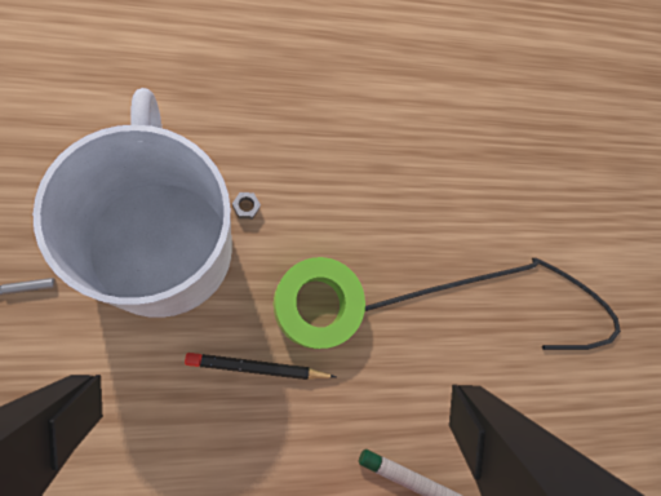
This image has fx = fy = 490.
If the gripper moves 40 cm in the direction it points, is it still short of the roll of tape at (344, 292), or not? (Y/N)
N

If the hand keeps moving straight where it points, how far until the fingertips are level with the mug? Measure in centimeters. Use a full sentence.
Projected onto the approach axis, the distance from the fingertips to the mug comes to 19.2 cm.

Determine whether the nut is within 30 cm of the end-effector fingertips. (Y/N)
Y

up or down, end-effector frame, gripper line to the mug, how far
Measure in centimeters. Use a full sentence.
From the hand camera's perspective, the mug is offset from the gripper centerline by 2.7 cm up.

